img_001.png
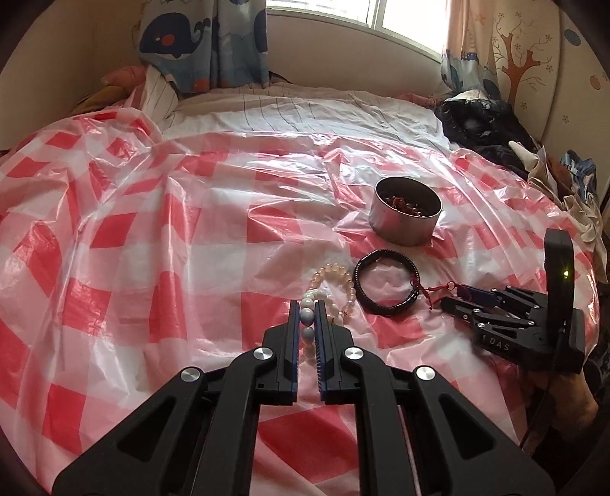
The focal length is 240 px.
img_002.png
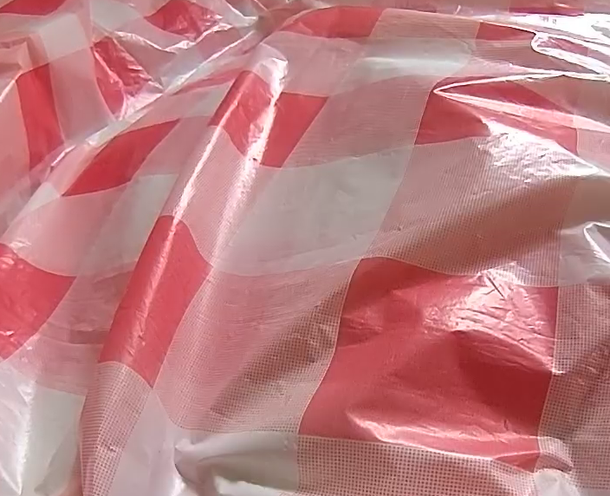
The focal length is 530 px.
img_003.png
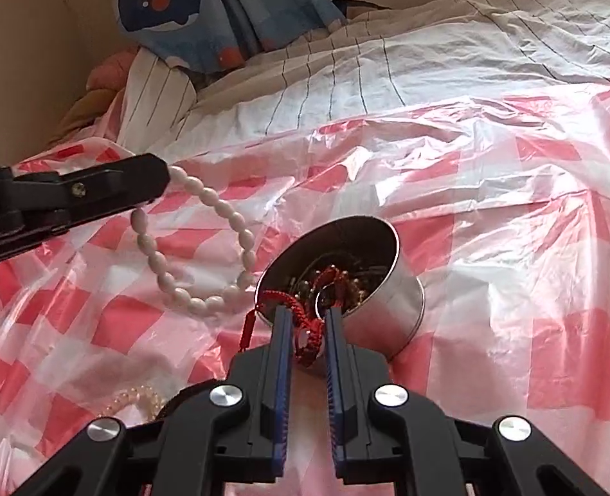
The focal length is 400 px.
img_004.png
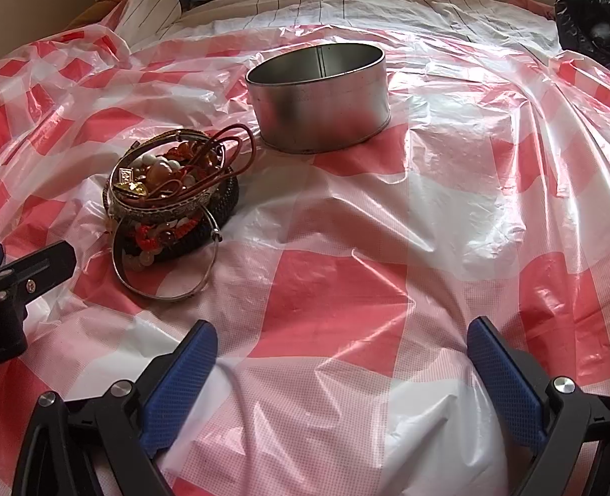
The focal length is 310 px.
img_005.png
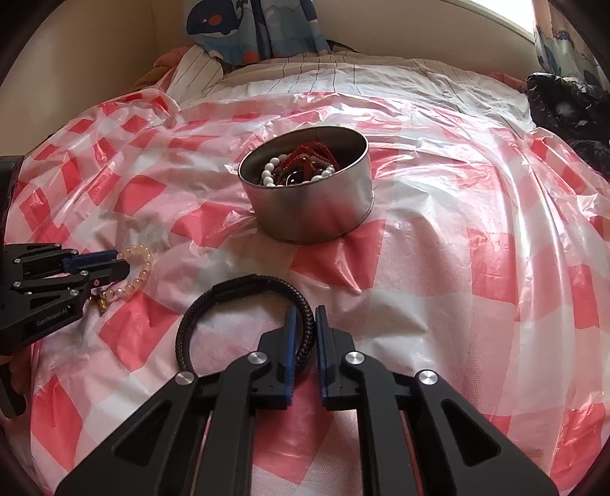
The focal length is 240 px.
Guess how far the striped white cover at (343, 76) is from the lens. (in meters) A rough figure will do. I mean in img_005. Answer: 0.49 m.
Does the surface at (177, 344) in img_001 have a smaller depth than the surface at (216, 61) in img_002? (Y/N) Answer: Y.
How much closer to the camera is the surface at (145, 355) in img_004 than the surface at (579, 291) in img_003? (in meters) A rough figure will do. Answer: 0.07 m.
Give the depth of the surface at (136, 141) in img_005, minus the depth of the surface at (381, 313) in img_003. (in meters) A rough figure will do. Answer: 0.06 m.
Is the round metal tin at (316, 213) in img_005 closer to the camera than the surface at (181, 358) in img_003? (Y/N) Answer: Y.
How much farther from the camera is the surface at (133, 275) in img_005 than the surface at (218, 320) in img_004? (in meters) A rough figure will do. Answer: 0.03 m.
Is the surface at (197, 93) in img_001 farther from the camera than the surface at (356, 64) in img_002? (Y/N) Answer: Y.
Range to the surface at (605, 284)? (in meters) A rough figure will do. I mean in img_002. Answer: 0.13 m.
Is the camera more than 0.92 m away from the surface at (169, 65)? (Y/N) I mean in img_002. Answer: N.
